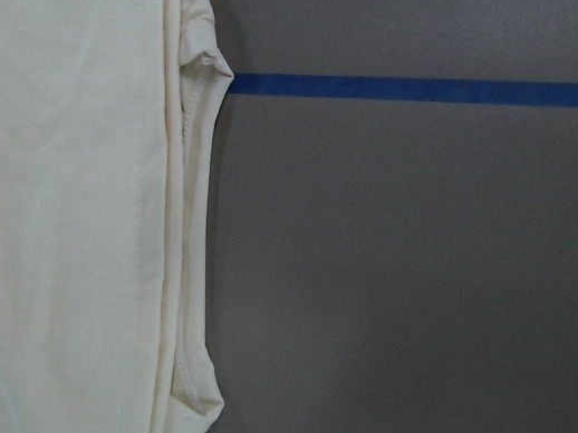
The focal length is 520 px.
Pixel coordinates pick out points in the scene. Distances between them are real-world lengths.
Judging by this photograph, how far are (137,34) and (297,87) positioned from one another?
81 millimetres

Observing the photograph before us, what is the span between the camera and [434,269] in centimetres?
21.9

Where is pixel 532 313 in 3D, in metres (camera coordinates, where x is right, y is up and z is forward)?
(0.100, -0.040, 0.210)

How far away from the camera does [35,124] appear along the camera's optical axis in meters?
0.257

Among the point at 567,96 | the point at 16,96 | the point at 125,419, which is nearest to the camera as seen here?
the point at 567,96

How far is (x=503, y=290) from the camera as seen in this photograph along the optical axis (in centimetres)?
21.3

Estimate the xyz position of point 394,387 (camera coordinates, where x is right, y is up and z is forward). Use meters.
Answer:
(0.045, -0.073, 0.220)

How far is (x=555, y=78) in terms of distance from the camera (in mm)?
212

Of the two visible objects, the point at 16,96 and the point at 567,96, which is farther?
the point at 16,96

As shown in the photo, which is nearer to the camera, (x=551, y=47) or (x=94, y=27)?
(x=551, y=47)

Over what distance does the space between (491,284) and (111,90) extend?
0.639 ft

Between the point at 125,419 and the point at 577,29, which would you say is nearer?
the point at 577,29

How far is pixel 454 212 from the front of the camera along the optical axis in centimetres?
21.8

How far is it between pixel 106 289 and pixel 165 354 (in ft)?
0.138

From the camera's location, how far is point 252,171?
0.776ft

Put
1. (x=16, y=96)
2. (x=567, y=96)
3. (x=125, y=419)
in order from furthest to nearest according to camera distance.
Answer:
1. (x=16, y=96)
2. (x=125, y=419)
3. (x=567, y=96)

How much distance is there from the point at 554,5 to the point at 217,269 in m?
0.185

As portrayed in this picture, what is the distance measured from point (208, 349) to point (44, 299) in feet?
0.276

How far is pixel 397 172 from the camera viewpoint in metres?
0.224

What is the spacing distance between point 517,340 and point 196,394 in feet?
0.462

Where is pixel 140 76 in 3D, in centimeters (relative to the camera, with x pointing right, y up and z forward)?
(-7.0, 6.6, 24.3)

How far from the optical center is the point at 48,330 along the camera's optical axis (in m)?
0.248

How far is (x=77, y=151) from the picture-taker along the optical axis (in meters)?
0.252
